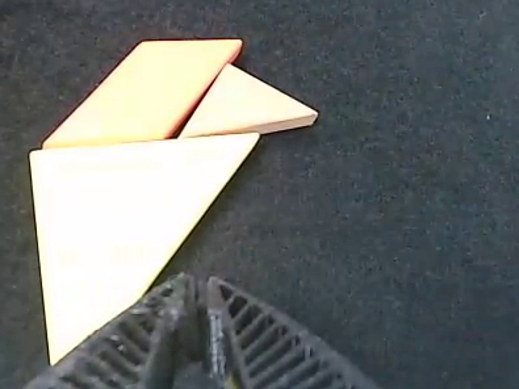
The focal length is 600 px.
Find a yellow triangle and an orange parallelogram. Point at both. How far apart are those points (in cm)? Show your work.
Yellow triangle: pixel (122, 217), depth ≈ 17.0 cm
Orange parallelogram: pixel (142, 92), depth ≈ 18.7 cm
Difference across the image ≈ 3.9 cm
Depth difference = 18.7 - 17.0 = 1.7 cm
Total distance = √(difference across the image² + depth difference²) = √(3.9² + 1.7²) = 4.3 cm
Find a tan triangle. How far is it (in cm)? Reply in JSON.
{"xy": [247, 105], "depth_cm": 19.3}
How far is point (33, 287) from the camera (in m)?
0.160
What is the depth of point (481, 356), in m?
0.187
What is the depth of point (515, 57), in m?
0.236
